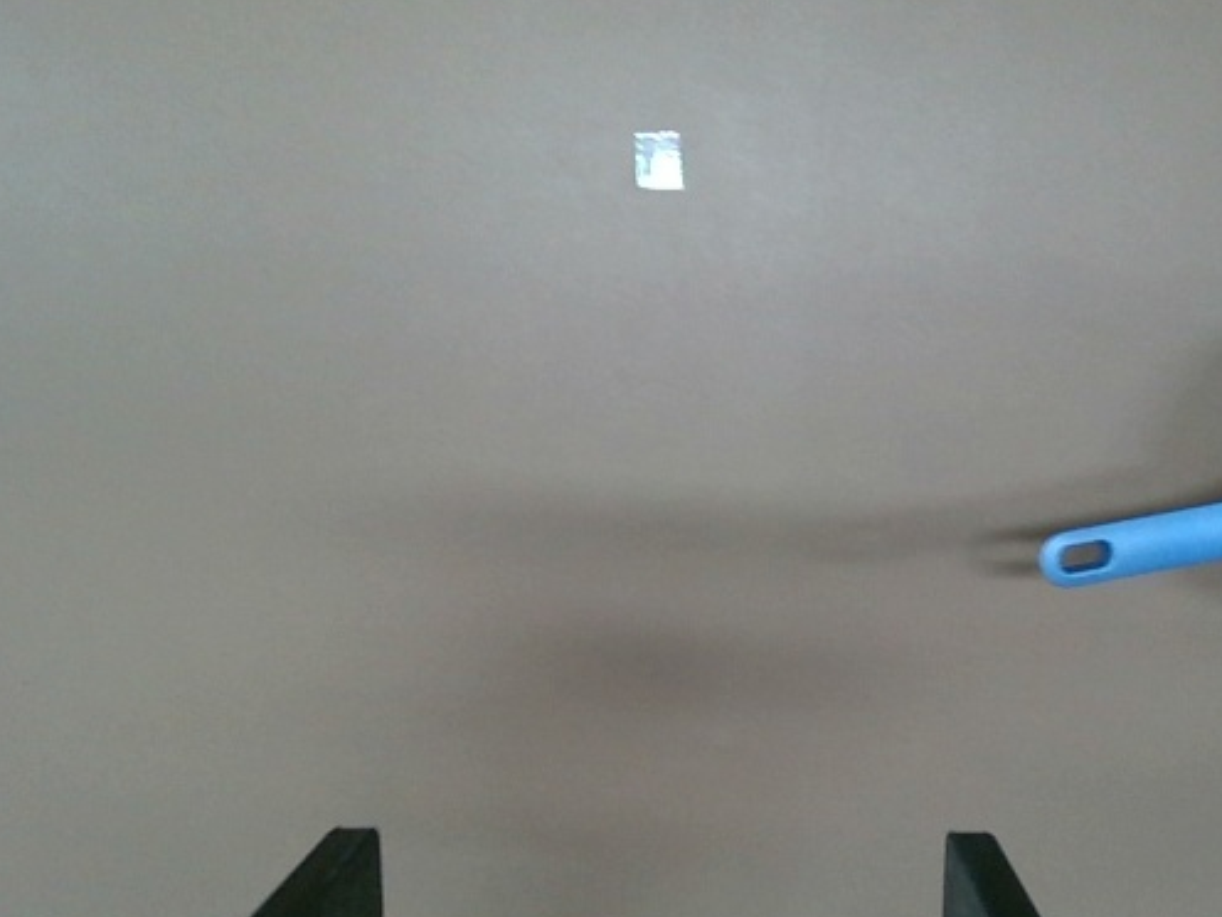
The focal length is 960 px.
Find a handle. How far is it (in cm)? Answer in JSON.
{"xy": [1188, 538], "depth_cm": 47.9}
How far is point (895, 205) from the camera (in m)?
0.546
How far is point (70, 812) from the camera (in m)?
0.611
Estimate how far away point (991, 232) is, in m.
0.548
